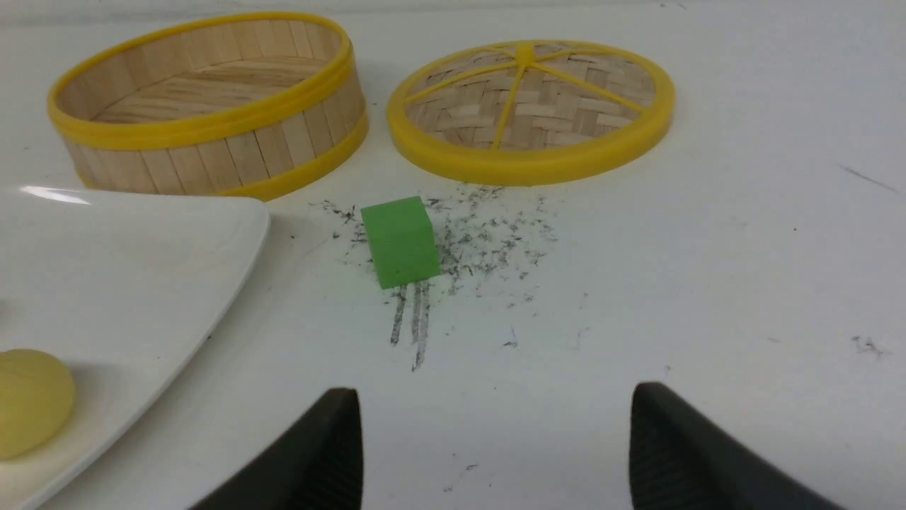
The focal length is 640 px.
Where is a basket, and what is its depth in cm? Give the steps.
Pixel: (250, 119)
Endpoints: (64, 140), (360, 87)
Apparent span = √((360 − 64)² + (140 − 87)²) = 301 px
Physical span ≈ 20.3 cm
Depth = focal length × physical span / apparent span = 640 × 20.3 / 301 = 43.2 cm
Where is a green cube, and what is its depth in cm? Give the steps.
Pixel: (398, 224)
Endpoints: (392, 202), (412, 281)
Apparent span = √((412 − 392)² + (281 − 202)²) = 81 px
Physical span ≈ 4.6 cm
Depth = focal length × physical span / apparent span = 640 × 4.6 / 81 = 36.3 cm
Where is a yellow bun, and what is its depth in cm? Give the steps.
Pixel: (36, 377)
Endpoints: (37, 350), (37, 445)
Apparent span = 445 − 350 = 95 px
Physical span ≈ 4.2 cm
Depth = focal length × physical span / apparent span = 640 × 4.2 / 95 = 28.3 cm
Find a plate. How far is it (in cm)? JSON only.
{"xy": [127, 264], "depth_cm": 39.0}
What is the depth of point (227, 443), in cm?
28.5
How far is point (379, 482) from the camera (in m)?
0.262
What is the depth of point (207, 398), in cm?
30.7
